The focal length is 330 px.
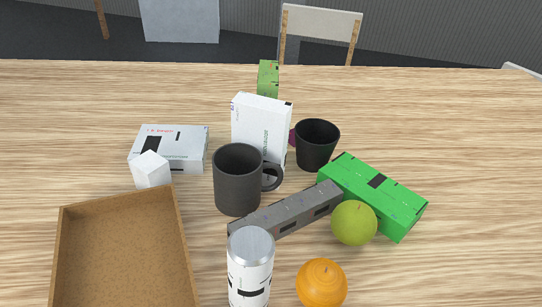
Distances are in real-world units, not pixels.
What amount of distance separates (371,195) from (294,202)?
0.428 feet

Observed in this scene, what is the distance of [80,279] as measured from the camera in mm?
450

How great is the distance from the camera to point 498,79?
1.019 metres

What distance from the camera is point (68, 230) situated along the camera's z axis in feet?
1.658

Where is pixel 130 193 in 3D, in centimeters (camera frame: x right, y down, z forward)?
(-22.6, 6.4, 53.1)

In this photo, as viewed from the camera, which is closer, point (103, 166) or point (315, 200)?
point (315, 200)

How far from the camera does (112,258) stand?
0.478 meters

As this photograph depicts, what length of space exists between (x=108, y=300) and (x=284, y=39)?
5.461 feet

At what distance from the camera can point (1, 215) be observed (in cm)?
52.5

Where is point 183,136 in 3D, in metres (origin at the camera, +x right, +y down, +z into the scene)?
(-0.170, -0.033, 0.648)

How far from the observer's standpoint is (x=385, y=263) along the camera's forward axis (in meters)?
0.504

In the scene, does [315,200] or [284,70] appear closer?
[315,200]

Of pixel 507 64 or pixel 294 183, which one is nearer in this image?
pixel 294 183

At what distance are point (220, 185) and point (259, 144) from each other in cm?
9.4

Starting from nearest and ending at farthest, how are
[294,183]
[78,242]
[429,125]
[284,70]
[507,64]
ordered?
[78,242]
[294,183]
[429,125]
[284,70]
[507,64]

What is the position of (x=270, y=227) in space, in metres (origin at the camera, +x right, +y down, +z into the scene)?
(-0.001, 0.108, 0.487)

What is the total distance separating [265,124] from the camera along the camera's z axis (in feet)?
1.707

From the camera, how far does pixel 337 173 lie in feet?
1.928

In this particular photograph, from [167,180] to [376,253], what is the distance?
0.364 metres

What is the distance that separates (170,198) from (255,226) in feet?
0.810

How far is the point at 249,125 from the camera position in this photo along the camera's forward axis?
1.745 feet

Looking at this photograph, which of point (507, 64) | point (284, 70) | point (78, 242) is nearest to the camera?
point (78, 242)

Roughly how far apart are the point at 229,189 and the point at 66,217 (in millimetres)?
251
